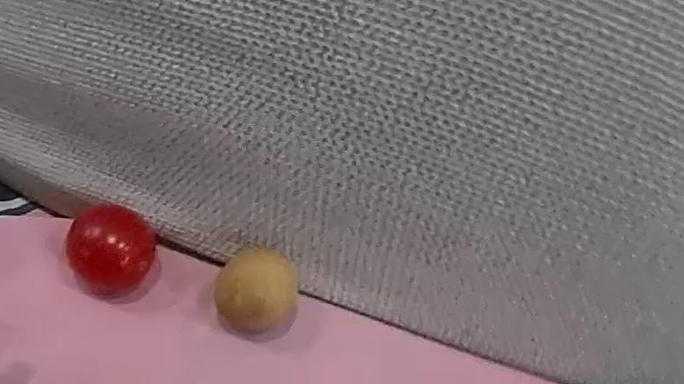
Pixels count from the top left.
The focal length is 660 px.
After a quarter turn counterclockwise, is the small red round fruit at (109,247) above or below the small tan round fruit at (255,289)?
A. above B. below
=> B
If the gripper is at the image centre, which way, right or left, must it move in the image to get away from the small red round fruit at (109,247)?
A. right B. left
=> A
